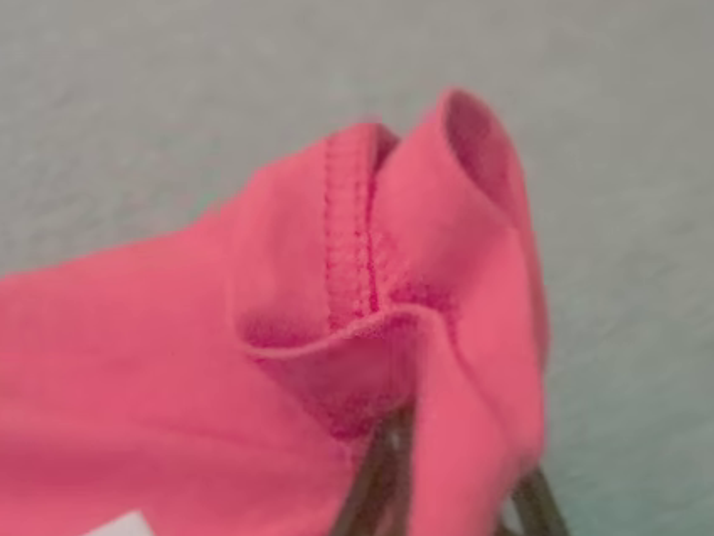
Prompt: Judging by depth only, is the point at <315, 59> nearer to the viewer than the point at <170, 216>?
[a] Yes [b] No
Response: b

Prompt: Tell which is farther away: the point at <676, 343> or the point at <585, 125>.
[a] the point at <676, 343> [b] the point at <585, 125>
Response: b

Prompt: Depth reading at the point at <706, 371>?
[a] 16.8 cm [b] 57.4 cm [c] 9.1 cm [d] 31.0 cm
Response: a

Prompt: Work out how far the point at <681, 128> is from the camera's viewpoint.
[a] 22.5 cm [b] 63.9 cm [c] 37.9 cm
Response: a

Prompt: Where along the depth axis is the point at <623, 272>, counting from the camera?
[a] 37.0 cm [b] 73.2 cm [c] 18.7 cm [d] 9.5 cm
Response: c

